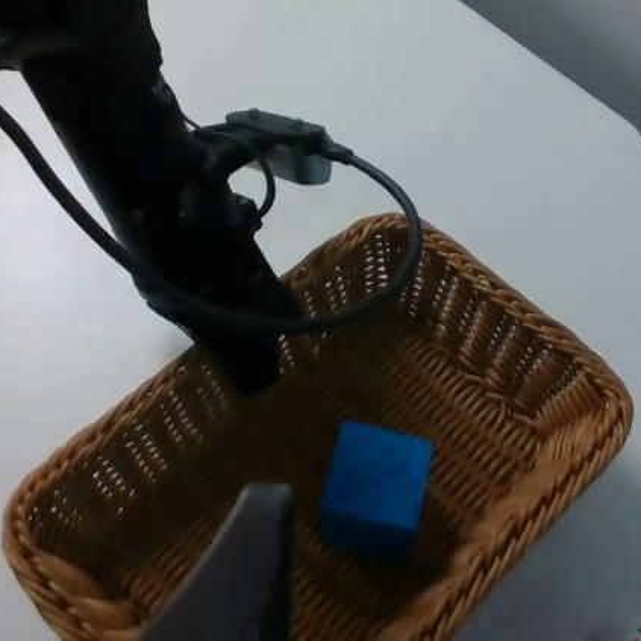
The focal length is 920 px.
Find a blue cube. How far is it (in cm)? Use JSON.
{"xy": [378, 490], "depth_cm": 46.2}
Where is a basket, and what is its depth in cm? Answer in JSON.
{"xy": [531, 340], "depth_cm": 52.4}
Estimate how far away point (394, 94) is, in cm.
70.3
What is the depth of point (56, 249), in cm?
61.1
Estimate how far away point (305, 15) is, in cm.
74.7
